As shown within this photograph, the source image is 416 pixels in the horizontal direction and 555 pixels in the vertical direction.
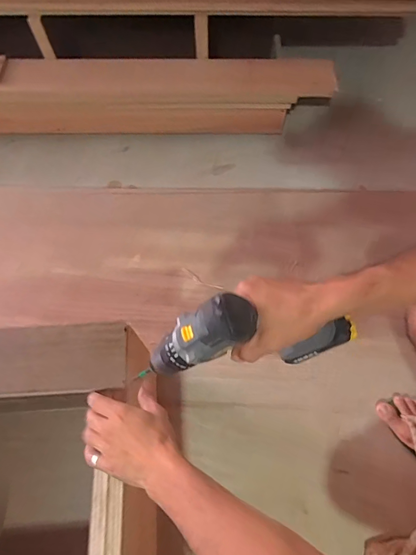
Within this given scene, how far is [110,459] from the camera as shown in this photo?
1.469 ft

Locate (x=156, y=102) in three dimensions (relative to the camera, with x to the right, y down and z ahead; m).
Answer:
(-0.176, -0.593, 1.222)

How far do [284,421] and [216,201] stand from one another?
62.8cm

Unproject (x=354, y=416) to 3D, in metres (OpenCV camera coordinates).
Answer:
(0.338, 0.321, 0.830)

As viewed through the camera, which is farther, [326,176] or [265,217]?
[326,176]

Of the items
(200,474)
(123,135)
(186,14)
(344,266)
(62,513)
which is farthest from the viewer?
(123,135)

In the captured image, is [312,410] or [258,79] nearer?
[312,410]

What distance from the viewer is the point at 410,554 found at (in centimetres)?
67.0

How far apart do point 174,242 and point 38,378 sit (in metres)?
0.560

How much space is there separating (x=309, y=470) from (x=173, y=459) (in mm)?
502

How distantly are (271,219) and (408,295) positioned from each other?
719 millimetres

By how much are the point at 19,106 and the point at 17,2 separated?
0.962 ft

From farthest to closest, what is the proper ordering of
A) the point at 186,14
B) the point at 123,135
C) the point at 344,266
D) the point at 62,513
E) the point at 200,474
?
the point at 123,135 > the point at 186,14 > the point at 344,266 > the point at 62,513 > the point at 200,474

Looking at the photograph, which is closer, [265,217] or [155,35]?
[265,217]

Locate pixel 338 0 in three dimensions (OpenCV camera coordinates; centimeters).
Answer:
(39.4, -83.8, 108.9)

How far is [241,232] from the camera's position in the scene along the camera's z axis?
1.029 meters

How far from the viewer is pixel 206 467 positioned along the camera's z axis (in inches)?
31.51

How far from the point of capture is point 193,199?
1.076 meters

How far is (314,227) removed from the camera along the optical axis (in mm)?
1035

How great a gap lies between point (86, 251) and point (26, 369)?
53.4cm

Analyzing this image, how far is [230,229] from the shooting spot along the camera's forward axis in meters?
1.030

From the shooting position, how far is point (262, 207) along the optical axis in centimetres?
105.8

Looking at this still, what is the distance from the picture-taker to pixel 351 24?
1.439m
